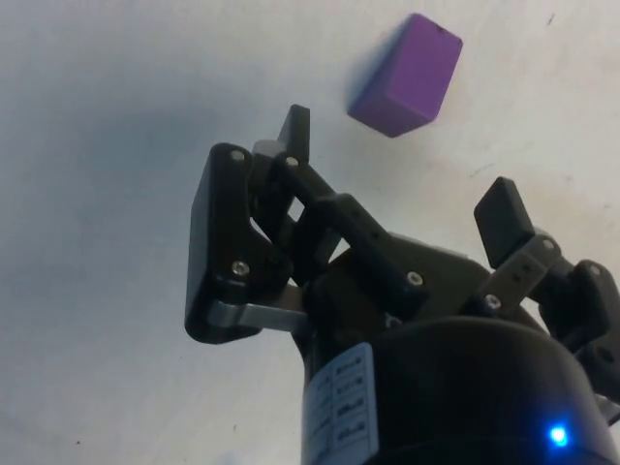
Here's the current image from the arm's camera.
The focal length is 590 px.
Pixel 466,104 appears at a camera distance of twelve inches.
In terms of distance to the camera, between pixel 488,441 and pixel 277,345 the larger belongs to pixel 277,345.
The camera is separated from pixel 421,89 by eleven inches.
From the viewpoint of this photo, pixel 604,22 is eleven inches away.
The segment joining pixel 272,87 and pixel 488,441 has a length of nine inches.
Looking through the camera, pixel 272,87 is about twelve inches away.
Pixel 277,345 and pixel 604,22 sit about eleven inches from each other.
